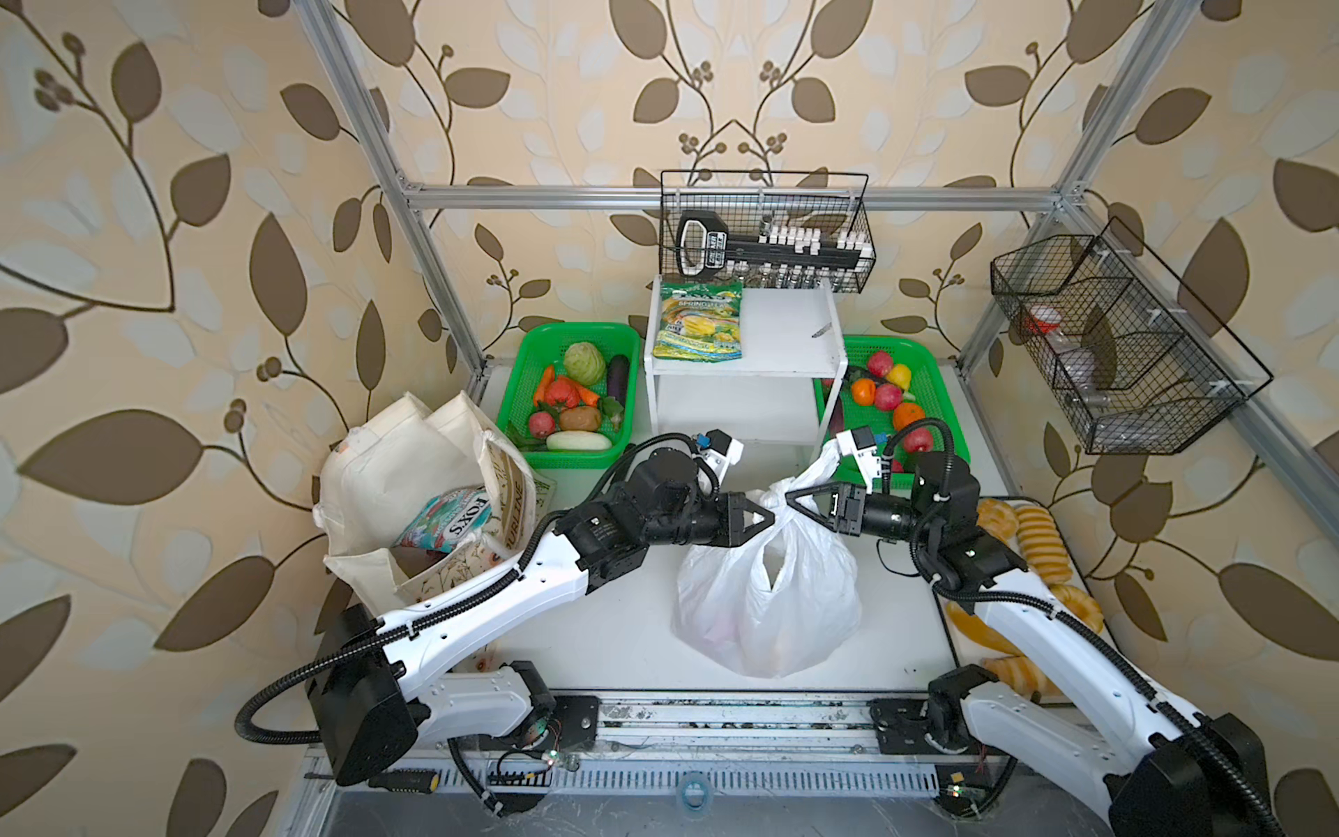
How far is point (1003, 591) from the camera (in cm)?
53.6
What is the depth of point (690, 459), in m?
0.571
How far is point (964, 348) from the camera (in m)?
1.224
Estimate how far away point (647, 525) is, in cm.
55.2
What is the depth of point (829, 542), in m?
0.691
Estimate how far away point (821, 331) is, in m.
0.808
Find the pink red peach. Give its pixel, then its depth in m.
(888, 397), 1.088 m
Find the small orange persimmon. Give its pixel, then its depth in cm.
(863, 390), 110.4 cm
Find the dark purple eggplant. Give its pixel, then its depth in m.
(618, 385), 1.123 m
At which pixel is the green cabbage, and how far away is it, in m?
(584, 363), 1.104 m
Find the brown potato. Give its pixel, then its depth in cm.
(572, 418), 104.5 cm
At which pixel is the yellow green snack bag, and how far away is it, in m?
(699, 322), 0.784 m
